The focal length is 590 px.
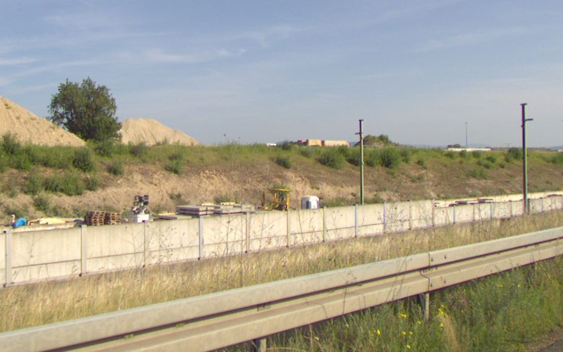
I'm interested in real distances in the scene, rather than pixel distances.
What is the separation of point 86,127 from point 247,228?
2246 inches

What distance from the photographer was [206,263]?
21.9 meters

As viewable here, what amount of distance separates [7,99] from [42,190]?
25900 mm

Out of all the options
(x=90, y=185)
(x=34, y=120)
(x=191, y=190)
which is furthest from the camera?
(x=34, y=120)

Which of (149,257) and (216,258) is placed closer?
(149,257)

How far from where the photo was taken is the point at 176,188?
5565 cm

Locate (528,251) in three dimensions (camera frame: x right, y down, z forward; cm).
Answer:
(247, 73, 649)

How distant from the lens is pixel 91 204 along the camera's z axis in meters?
47.5

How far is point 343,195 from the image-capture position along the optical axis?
68.5 metres

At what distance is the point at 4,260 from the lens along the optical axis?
53.3 feet

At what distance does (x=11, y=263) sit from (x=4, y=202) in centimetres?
2921

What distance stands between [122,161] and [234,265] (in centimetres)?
3643

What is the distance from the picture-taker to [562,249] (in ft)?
22.5

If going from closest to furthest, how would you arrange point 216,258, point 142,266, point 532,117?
1. point 142,266
2. point 216,258
3. point 532,117

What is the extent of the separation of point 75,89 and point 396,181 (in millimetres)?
43722

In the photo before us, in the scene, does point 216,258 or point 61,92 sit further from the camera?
point 61,92

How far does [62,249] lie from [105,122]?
6047 cm

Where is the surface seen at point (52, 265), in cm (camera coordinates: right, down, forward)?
(-701, 266, 1741)

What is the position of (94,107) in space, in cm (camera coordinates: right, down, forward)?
(-2446, -864, 7465)

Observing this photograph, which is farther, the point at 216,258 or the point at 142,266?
the point at 216,258

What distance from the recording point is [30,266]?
16.9 meters

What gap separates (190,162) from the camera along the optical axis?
61798 mm

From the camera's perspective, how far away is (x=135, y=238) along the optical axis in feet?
64.7
